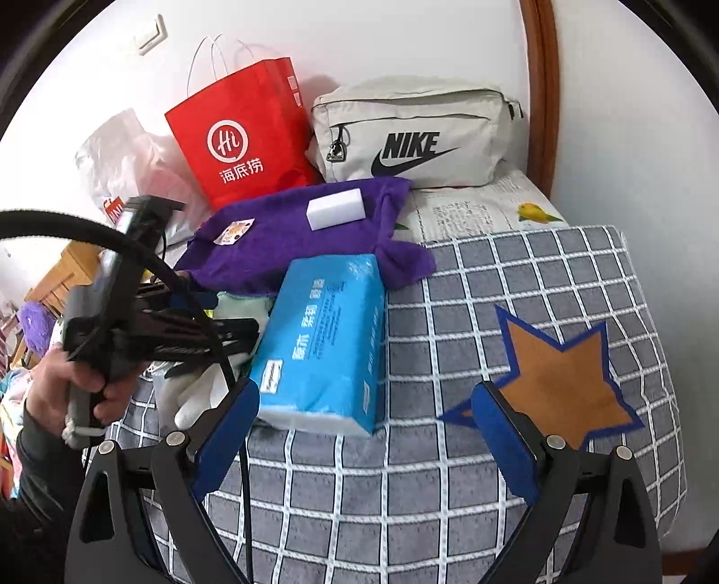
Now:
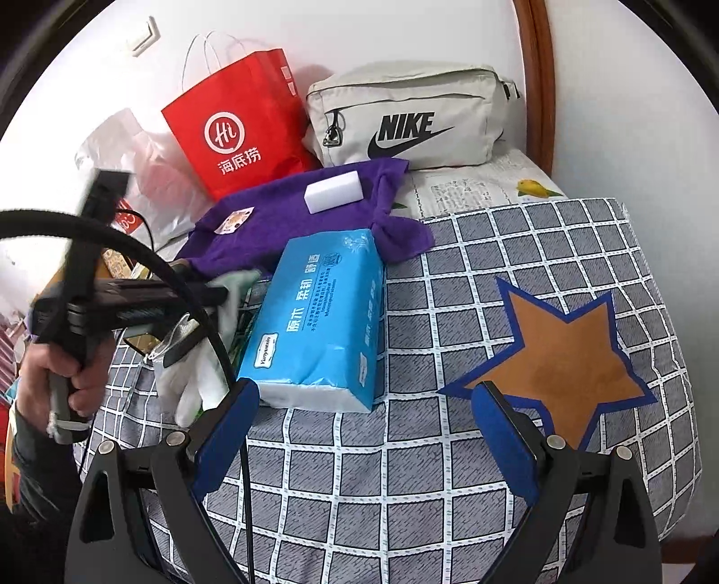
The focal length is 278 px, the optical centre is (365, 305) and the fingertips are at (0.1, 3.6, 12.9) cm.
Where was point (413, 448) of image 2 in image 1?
[412, 471]
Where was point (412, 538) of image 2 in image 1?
[410, 554]
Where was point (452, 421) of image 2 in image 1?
[450, 446]
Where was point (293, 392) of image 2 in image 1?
[297, 416]
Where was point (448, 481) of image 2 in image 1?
[445, 503]
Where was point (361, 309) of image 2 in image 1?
[364, 338]
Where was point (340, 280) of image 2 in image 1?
[345, 308]
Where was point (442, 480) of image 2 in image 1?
[439, 502]
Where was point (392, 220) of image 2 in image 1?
[395, 244]
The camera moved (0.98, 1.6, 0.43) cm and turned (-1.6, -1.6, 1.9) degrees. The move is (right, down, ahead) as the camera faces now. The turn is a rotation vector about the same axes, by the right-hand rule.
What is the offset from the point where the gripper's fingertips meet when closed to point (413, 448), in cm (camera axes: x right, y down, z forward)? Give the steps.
In image 1: (412, 471)
Lens distortion: too large to triangulate
Depth by eye ≈ 17.0 cm
Right of the camera ≈ 3.3 cm
Down from the camera ≈ 9.7 cm
From the fingertips = (right, down, depth) - fingertips = (3.3, 9.7, 17.0) - (0.1, 3.6, 12.9) = (3.2, 6.1, 4.1) cm
Would the fingertips close on that exact spot? no
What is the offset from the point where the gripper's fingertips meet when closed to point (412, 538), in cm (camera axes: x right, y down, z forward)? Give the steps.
In image 1: (410, 554)
Lens distortion: too large to triangulate
Depth by eye ≈ 12.8 cm
Right of the camera ≈ 3.0 cm
Down from the camera ≈ 14.8 cm
From the fingertips = (right, down, depth) - fingertips = (3.0, 14.8, 12.8) - (0.1, 3.6, 12.9) = (2.9, 11.2, -0.1) cm
Would the fingertips close on that exact spot? no
